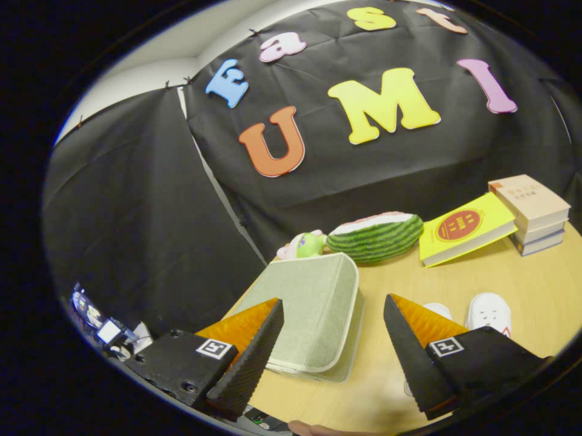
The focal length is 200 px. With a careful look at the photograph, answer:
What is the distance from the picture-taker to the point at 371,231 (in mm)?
503

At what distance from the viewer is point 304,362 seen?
7.62 inches

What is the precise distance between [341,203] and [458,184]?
504mm

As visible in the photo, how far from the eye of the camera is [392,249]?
19.29 inches

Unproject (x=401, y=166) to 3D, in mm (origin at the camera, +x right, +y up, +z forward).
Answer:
(404, 228, 628)

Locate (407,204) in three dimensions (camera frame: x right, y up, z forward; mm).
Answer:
(457, 65, 673)

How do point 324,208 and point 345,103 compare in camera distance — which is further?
point 324,208

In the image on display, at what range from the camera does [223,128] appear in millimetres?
949

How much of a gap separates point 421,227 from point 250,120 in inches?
35.91

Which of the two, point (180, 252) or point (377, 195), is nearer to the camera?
point (377, 195)

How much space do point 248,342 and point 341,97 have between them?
33.15 inches

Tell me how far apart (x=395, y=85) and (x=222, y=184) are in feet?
3.45

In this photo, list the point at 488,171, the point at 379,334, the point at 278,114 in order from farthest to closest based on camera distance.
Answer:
1. the point at 278,114
2. the point at 488,171
3. the point at 379,334

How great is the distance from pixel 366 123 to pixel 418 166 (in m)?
0.27

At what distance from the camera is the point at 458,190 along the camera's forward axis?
543mm

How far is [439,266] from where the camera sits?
1.271ft

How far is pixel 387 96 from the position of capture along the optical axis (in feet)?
1.73

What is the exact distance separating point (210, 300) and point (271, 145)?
0.93 m

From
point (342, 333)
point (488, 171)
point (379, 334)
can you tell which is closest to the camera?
point (342, 333)

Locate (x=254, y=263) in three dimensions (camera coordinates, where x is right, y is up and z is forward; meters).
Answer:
(-0.231, -0.317, 1.162)

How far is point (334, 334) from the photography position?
24.8cm

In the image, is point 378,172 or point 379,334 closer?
point 379,334

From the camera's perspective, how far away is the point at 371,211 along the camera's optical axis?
0.76m
